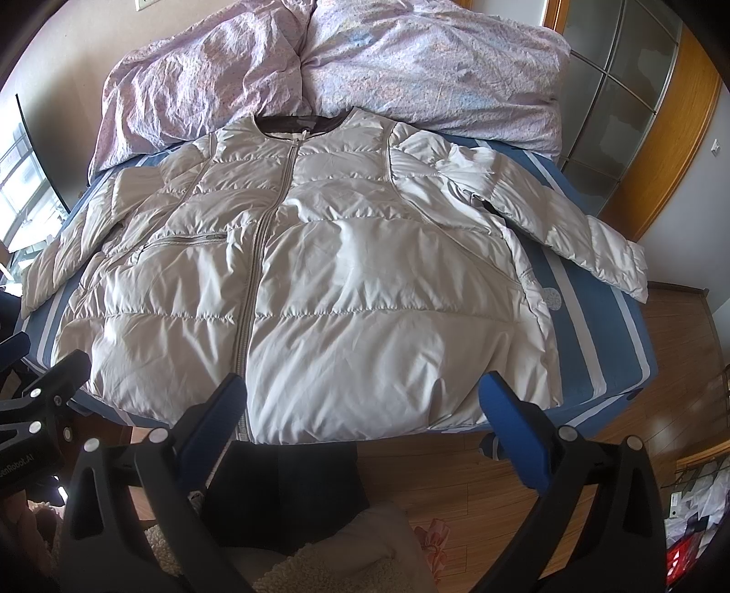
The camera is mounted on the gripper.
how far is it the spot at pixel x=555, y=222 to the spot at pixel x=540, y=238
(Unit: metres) 0.057m
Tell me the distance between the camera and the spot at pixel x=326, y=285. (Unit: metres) 0.221m
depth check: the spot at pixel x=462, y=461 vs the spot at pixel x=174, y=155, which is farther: the spot at pixel x=462, y=461
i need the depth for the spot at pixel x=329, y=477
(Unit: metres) 0.346m
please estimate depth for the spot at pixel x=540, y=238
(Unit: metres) 0.293m
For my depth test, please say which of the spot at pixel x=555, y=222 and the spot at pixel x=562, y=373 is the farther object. the spot at pixel x=555, y=222
